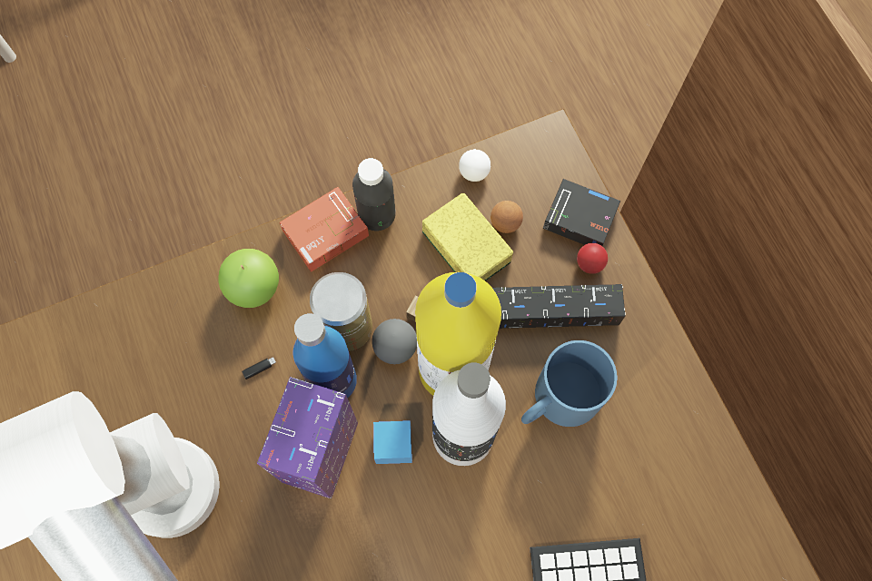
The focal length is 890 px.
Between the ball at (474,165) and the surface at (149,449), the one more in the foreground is the surface at (149,449).
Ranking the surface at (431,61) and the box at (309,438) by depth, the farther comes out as the surface at (431,61).
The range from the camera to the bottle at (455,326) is 86.3 cm.
